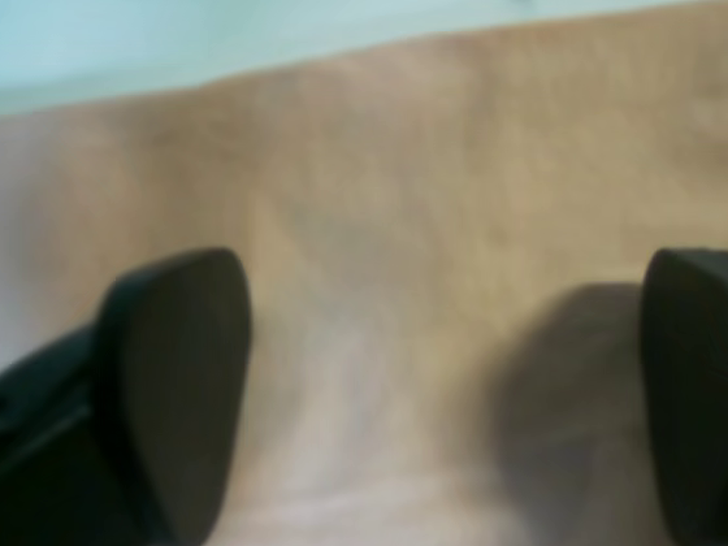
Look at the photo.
What distance separates pixel (x=76, y=412) from the camera in m? Answer: roughly 0.078 metres
From where this photo was taken, how far away is pixel (x=128, y=122) in m? Answer: roughly 0.140 metres
Quick sanity check: pixel (x=506, y=165) more than 0.3 metres out from the camera? (yes/no) Answer: no
Tell me how far into the scene the T-shirt seen at (x=525, y=151) sits, measured from the camera. I need it in m. Answer: roughly 0.128 metres
Estimate the camera's range to pixel (x=204, y=208). I need it in m. Answer: roughly 0.137 metres
Please tell me the depth of pixel (x=442, y=297) as seen from the camera. I need it in m. Answer: roughly 0.126 metres
